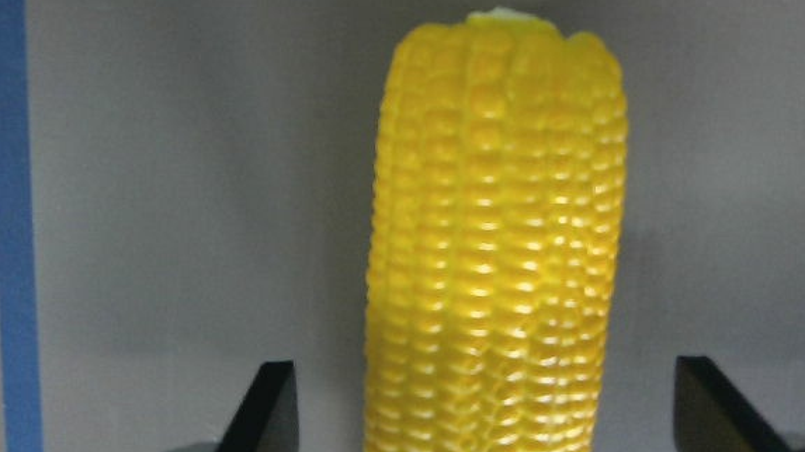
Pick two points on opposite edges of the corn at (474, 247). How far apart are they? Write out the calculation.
Physical size ≈ 4.8 cm
Edges: (373, 240), (614, 257)
Size in pixels = √((614 − 373)² + (257 − 240)²) = 242 px
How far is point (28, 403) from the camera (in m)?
0.17
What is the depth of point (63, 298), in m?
0.17
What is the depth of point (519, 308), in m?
0.12
